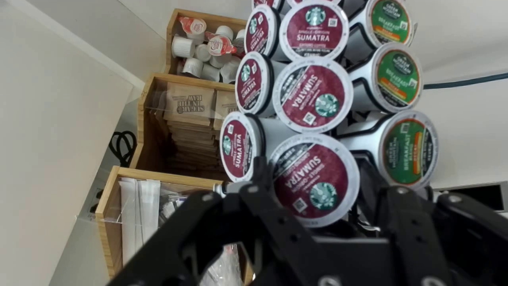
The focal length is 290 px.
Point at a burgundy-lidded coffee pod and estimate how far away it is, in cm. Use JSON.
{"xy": [314, 26], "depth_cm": 16.7}
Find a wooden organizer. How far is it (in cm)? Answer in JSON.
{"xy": [214, 20], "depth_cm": 45.4}
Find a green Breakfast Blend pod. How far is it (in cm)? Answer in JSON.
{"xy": [395, 139], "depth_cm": 16.0}
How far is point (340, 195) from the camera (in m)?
0.14
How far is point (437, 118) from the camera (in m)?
0.59
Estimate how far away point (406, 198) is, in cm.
11.8
